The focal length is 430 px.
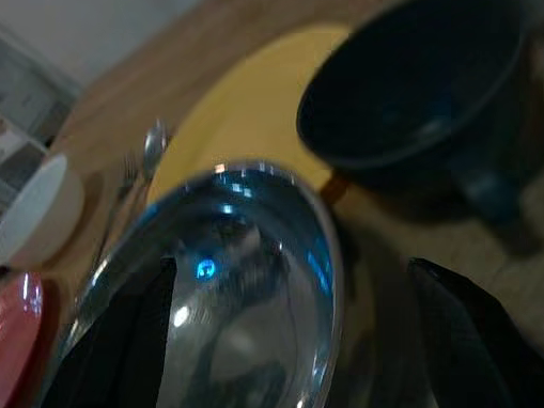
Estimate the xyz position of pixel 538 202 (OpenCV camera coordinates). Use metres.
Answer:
(0.105, 0.000, 0.177)

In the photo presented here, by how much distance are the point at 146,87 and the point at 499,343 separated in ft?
1.961

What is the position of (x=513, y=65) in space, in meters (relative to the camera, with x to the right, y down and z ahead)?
(0.076, -0.044, 0.143)

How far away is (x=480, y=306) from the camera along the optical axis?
0.271ft

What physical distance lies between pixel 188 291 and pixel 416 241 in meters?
0.118

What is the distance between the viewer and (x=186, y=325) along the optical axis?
0.219m

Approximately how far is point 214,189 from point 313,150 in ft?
0.188

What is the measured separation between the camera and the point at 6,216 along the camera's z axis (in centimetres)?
53.7

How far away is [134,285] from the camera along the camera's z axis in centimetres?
8.7

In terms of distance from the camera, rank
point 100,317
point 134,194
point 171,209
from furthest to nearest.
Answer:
1. point 134,194
2. point 171,209
3. point 100,317

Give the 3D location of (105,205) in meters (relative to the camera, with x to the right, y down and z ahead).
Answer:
(-0.181, 0.002, 0.456)

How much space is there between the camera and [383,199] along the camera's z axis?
22.8 cm

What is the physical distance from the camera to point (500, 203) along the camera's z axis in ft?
0.490

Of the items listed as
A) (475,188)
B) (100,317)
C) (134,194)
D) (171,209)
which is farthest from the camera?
(134,194)

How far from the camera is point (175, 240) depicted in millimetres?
227

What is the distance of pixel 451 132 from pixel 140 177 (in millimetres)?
349

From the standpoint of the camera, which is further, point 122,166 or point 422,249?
point 122,166

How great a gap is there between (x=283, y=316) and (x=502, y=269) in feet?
0.289

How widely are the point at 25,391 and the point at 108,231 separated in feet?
0.510

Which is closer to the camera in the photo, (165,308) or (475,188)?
(165,308)

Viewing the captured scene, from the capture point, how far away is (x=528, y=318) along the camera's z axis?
0.157 meters

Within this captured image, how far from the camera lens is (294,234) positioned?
0.600 ft

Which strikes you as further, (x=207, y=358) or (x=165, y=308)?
(x=207, y=358)
